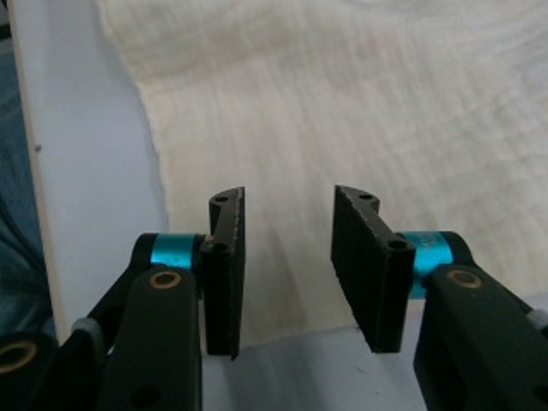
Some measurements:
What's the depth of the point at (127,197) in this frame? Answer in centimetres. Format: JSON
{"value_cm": 13.1}

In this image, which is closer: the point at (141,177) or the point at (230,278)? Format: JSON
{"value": "point at (230,278)"}

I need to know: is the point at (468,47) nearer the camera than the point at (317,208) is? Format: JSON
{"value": false}

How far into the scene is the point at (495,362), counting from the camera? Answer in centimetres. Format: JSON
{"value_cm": 5.1}

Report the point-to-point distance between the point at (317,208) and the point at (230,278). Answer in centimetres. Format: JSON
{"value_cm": 6.0}

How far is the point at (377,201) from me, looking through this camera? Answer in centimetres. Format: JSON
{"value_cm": 9.1}

